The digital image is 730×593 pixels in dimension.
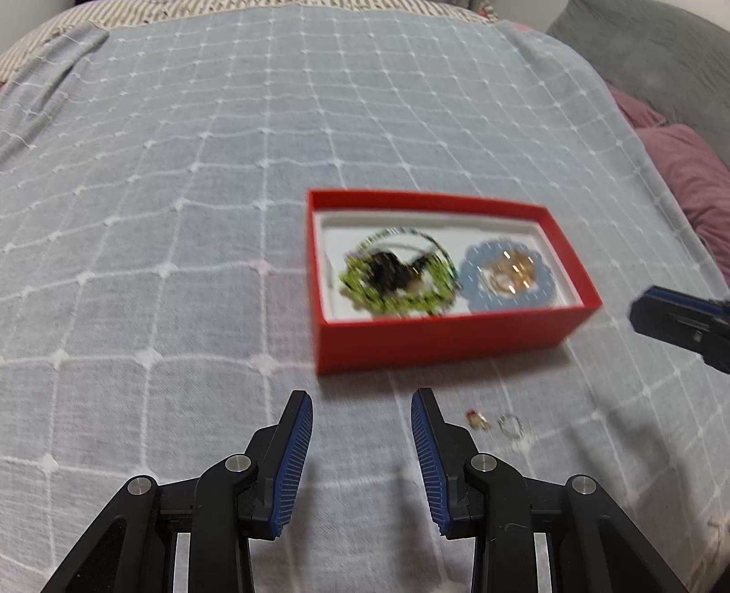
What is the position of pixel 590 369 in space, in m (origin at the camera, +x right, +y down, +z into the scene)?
(0.167, 0.048, 0.201)

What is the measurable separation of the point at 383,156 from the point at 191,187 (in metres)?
0.19

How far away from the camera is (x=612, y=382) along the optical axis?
197 mm

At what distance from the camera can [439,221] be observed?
20.0cm

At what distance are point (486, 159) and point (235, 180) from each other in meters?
0.29

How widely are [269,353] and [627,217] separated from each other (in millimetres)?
483

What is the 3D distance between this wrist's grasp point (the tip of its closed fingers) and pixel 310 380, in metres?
0.05

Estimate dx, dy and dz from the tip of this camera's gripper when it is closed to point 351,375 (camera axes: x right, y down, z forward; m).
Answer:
(-0.008, 0.003, 0.046)

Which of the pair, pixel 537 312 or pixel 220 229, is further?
pixel 220 229

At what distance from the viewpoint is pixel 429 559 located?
0.398 ft

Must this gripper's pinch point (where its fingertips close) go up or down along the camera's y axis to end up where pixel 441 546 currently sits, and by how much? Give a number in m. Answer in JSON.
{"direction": "down", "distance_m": 0.082}

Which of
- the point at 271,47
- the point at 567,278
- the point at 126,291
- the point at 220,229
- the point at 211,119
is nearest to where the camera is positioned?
the point at 126,291

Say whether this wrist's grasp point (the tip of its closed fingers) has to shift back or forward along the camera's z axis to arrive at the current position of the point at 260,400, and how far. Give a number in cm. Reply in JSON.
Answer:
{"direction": "forward", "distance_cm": 2.7}

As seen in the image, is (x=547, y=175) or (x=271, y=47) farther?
(x=271, y=47)

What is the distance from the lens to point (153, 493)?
0.185 feet

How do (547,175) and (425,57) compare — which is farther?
(425,57)

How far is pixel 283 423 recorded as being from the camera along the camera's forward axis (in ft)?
0.30

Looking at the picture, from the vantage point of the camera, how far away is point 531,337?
0.18 m

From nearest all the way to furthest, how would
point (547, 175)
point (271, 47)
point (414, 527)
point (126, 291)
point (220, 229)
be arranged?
point (414, 527) → point (126, 291) → point (220, 229) → point (547, 175) → point (271, 47)

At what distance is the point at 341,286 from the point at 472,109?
490 millimetres

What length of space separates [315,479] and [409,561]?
6.2 cm

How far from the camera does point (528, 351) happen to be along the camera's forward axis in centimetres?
20.3

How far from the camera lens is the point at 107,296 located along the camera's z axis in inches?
6.77

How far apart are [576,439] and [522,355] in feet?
0.23

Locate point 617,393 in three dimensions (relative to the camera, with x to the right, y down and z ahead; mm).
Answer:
(191, 67, 191)

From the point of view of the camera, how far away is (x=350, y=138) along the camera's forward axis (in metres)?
0.34

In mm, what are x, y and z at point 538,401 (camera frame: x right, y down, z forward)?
(108, 61, 182)
